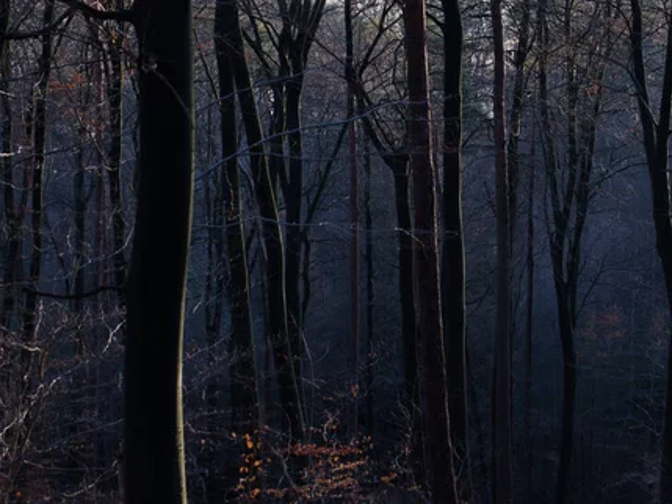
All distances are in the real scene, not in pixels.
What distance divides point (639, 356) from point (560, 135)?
11.9 metres

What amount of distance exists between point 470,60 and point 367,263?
973 centimetres

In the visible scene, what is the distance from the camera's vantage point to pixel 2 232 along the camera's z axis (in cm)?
2015

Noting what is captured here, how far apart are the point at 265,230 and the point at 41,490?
7328 millimetres

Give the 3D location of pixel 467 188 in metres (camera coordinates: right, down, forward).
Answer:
(4.98, -2.40, 36.14)

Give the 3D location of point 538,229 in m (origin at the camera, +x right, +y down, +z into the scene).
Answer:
(8.74, -0.98, 41.43)

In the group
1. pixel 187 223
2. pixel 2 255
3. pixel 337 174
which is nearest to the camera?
pixel 187 223

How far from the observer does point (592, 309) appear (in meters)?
39.3

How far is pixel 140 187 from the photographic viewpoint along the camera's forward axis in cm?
755

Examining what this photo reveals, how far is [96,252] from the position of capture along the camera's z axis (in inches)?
841

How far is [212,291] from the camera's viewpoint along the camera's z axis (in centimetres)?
2364

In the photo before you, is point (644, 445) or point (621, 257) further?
point (621, 257)

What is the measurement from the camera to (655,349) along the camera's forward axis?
32.8 meters

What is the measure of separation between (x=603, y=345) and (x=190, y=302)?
15712mm

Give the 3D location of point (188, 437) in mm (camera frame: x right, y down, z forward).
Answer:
(-2573, 3244, 16497)

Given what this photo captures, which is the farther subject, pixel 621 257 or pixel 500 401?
pixel 621 257

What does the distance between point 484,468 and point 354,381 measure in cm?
561

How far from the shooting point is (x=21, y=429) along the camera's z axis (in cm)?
1065

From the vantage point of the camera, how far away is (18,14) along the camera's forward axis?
13.0 metres

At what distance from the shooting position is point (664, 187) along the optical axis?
18.7 m

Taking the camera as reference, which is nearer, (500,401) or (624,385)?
(500,401)

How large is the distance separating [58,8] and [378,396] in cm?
1965

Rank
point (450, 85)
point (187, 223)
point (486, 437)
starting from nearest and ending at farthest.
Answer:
point (187, 223)
point (450, 85)
point (486, 437)
